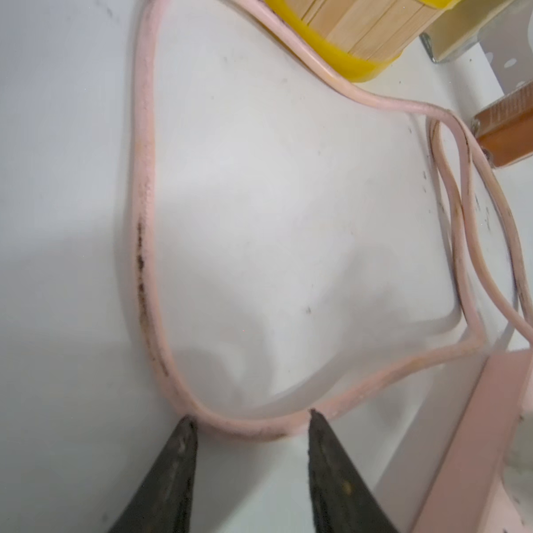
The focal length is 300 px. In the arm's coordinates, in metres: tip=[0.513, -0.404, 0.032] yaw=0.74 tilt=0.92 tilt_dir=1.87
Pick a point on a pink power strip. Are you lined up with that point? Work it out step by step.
Pink power strip: at (522, 385)
Where the gripper would land if it went straight down: (232, 425)
Gap right in the picture ≈ 0.158 m
Gap up in the picture ≈ 0.010 m
Picture right, in the arm's axes = (cos(yaw), sin(yaw)) = (cos(0.74), sin(0.74)) = (0.738, 0.674)
Picture up, in the arm's axes = (-sin(yaw), cos(yaw)) = (-0.674, 0.738)
Move = gap right × picture right + gap up × picture up = 0.158 × (0.738, 0.674) + 0.010 × (-0.674, 0.738) = (0.110, 0.114) m
New position = tip + move = (0.513, -0.404) + (0.110, 0.114) = (0.623, -0.290) m
Distance to move = √(0.110² + 0.114²) = 0.158 m
Lined up (within 0.02 m)? 0.158 ≥ 0.02, so no
